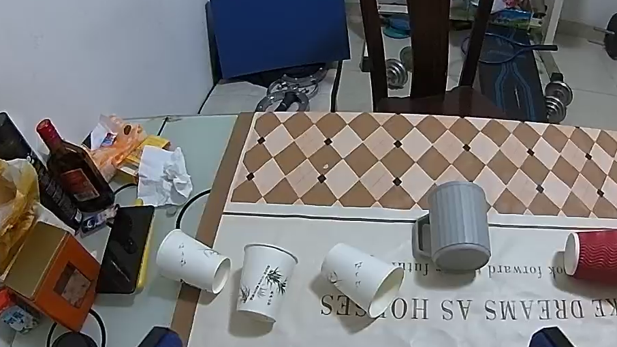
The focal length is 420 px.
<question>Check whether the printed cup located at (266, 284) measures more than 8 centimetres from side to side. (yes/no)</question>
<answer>No</answer>
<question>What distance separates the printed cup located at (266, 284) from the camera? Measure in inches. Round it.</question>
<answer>Estimated at 20 inches.</answer>
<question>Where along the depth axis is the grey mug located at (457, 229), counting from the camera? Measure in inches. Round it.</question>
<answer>Estimated at 21 inches.</answer>
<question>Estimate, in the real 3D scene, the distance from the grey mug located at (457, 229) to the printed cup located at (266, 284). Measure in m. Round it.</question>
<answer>~0.25 metres</answer>
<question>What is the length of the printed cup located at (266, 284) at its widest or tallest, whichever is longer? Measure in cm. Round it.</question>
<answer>9 centimetres, roughly.</answer>
